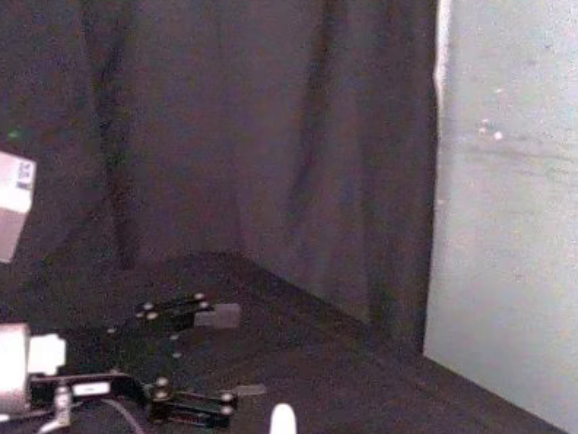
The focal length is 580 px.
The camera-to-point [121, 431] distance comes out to 47 centimetres.
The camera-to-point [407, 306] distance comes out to 97 centimetres.
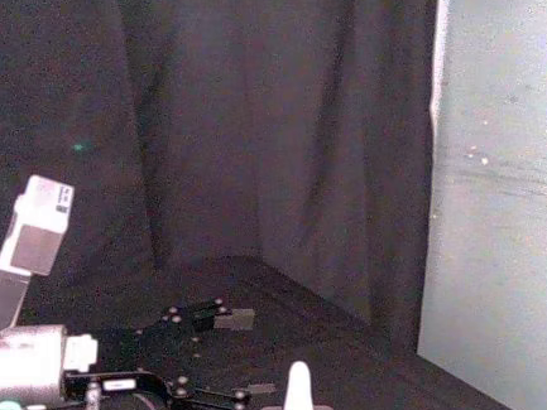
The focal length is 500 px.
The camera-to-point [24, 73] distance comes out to 67 centimetres.
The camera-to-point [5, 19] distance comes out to 65 centimetres.
